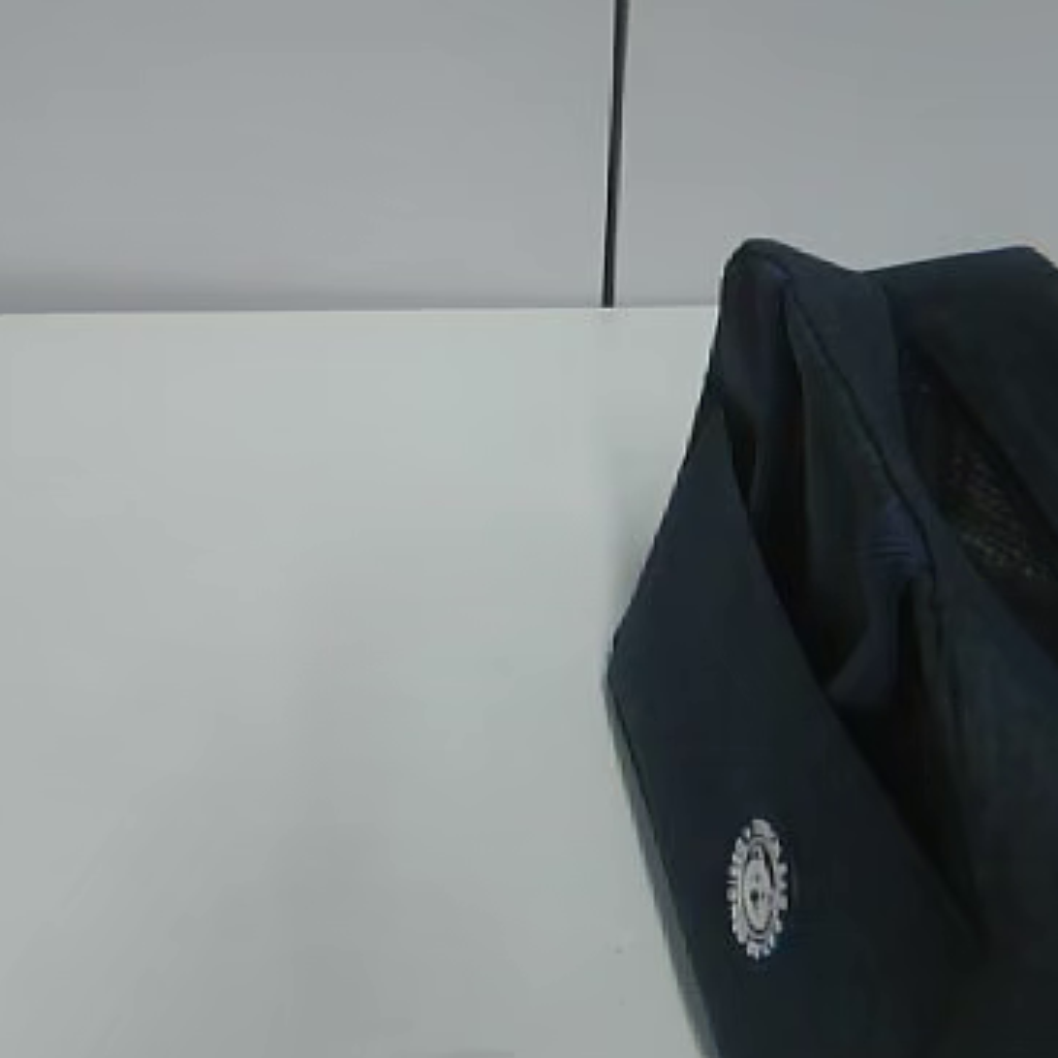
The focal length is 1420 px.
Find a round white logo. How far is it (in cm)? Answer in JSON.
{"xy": [760, 864], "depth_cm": 32.9}
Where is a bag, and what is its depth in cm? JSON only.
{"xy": [902, 879], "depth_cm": 27.6}
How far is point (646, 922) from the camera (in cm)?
37.9
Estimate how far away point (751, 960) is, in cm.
33.1
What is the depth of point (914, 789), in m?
0.277
